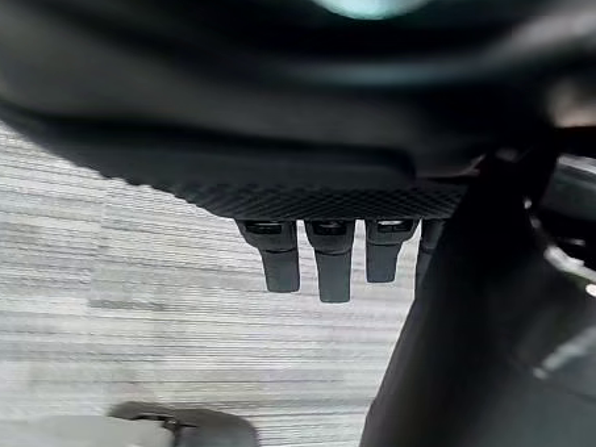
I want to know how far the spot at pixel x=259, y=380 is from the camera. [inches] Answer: 21.7 in
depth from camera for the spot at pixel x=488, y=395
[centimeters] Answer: 4.6 cm
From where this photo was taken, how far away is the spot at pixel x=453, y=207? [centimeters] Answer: 7.6 cm
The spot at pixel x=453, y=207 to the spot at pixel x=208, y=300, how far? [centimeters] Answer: 51.4 cm
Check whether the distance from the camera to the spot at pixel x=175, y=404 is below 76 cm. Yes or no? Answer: yes
